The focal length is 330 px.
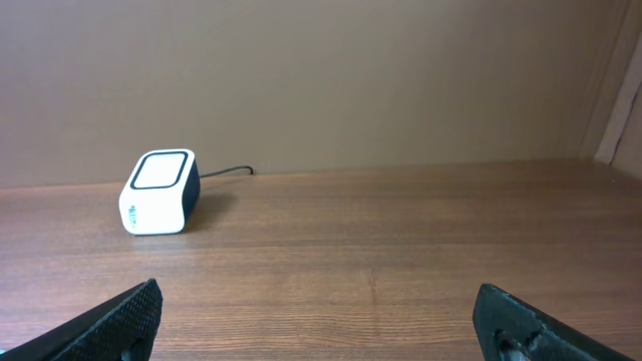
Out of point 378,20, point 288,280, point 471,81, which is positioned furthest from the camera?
point 471,81

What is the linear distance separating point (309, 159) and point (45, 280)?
1.410ft

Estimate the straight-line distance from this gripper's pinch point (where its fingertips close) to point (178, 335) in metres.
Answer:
0.278

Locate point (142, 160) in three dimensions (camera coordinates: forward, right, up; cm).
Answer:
(50.7, -27.4, 2.9)

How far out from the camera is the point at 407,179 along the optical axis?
1.928ft

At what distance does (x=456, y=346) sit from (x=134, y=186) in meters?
0.451

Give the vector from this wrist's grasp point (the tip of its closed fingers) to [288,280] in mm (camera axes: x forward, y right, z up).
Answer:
(276, -34, -80)

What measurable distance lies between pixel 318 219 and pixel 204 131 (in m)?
0.289

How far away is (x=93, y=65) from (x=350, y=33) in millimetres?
442

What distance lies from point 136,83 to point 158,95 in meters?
0.041

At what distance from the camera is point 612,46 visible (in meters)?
0.550

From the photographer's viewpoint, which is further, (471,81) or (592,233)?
(471,81)

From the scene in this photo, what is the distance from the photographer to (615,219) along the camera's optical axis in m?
0.446

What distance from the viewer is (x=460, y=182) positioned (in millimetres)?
569

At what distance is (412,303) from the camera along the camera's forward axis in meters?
0.330

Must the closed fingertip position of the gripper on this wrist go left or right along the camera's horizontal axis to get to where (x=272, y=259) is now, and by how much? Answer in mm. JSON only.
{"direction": "left", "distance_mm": 57}

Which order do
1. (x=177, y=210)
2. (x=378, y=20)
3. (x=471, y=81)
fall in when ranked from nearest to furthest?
(x=177, y=210), (x=378, y=20), (x=471, y=81)

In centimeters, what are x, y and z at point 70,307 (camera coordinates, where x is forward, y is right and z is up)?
(35.0, -26.9, -13.9)

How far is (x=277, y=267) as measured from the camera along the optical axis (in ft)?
1.287

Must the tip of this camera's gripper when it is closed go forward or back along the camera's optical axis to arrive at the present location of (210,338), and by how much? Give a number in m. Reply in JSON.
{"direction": "forward", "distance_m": 0.210}

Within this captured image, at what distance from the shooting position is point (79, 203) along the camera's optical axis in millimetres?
576

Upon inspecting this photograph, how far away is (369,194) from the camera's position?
54.7 centimetres

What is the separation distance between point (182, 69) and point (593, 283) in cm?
64.4

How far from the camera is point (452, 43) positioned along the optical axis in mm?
545

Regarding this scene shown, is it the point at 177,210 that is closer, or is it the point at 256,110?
the point at 177,210

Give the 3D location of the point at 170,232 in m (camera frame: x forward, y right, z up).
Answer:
(0.467, -0.213, -0.076)

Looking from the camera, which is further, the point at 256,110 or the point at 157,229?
the point at 256,110
